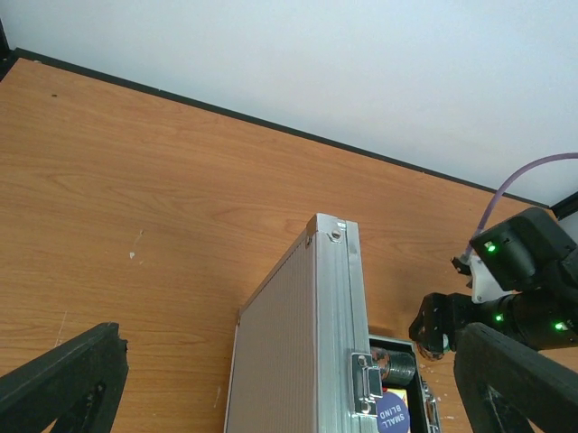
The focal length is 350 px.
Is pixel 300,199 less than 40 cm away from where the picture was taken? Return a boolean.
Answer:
false
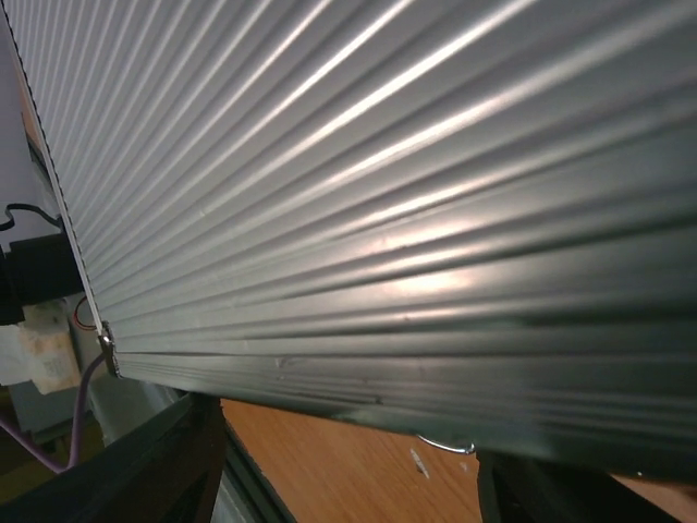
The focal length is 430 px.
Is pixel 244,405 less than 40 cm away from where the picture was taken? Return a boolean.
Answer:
true
